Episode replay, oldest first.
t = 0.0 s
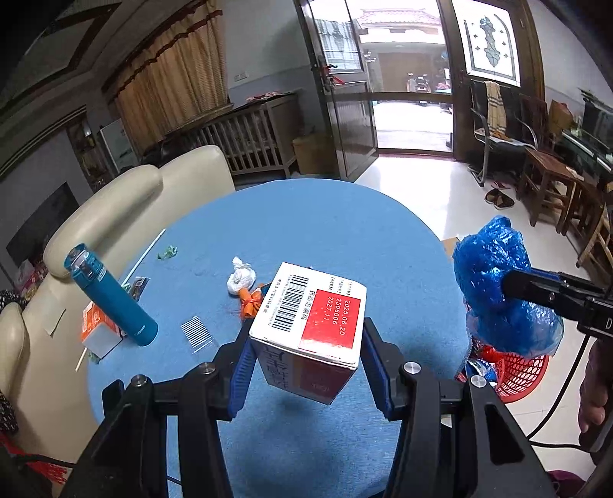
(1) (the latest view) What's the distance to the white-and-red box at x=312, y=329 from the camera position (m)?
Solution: 0.09 metres
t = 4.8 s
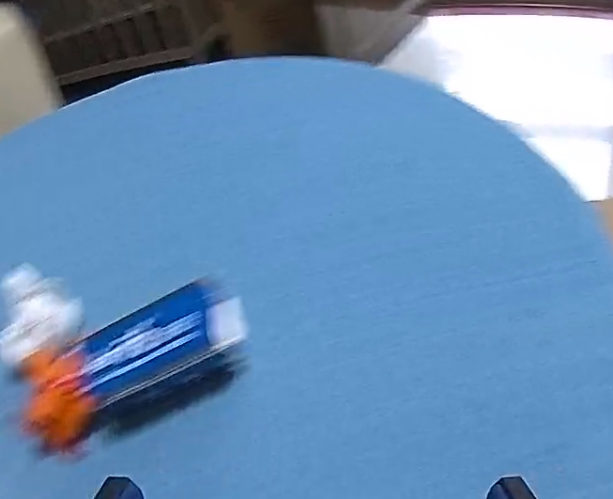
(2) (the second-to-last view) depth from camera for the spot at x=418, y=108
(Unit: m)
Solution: 2.18 metres
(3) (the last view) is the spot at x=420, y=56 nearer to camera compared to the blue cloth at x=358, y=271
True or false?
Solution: False
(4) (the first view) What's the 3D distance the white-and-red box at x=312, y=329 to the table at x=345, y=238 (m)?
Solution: 0.40 metres
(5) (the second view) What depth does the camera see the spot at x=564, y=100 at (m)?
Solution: 1.65 metres
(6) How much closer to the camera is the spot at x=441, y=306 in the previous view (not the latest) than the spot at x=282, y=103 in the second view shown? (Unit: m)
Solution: 0.26 metres
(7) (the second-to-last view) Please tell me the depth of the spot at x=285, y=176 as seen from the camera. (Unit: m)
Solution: 2.15 metres
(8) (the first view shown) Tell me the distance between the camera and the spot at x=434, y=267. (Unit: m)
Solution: 0.37 metres
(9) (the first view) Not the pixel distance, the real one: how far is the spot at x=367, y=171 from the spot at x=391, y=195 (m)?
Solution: 0.50 metres
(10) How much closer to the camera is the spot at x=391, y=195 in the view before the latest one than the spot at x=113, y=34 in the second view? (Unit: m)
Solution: 0.38 metres
